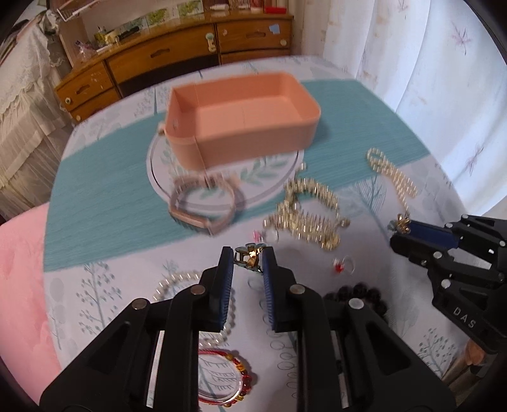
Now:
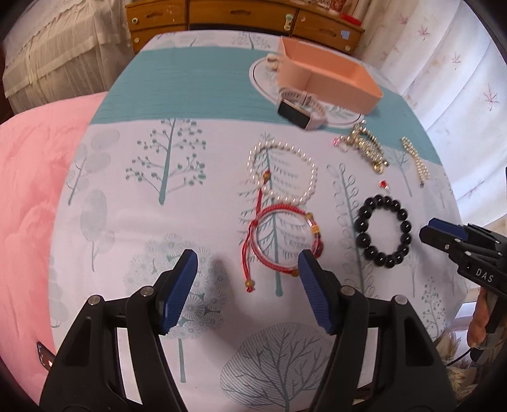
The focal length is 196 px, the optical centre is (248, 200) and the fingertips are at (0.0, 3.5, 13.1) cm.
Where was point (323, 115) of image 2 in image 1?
[236, 194]
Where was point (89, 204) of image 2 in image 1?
[72, 351]
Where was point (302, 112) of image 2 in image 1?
[193, 223]
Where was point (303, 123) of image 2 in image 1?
[204, 230]
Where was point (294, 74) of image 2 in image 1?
[183, 153]
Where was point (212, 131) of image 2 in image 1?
[121, 275]
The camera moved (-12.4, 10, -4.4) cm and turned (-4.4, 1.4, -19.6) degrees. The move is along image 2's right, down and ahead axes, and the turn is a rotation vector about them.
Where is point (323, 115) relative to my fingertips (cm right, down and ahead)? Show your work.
Same point in image 1: (236, 194)
Lens distortion: too large to triangulate
Estimated depth ≈ 24.9 cm
Right of the camera ≈ 10.9 cm
Down from the camera ≈ -12.3 cm
From the fingertips = (right, down, depth) − fingertips = (10.9, -12.3, 24.9) − (0.0, 3.5, 13.1) = (10.9, -15.8, 11.8) cm
Would the fingertips close on that exact spot? no
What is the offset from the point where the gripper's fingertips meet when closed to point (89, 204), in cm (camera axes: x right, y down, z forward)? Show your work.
Same point in image 1: (72, 351)
Lens distortion: too large to triangulate
Estimated depth ≈ 16.4 cm
Right of the camera ≈ -17.8 cm
Down from the camera ≈ 0.5 cm
From the fingertips = (right, down, depth) − fingertips = (-17.8, 0.5, 16.4) − (0.0, 3.5, 13.1) = (-17.8, -3.0, 3.3) cm
Would the fingertips close on that exact spot? no
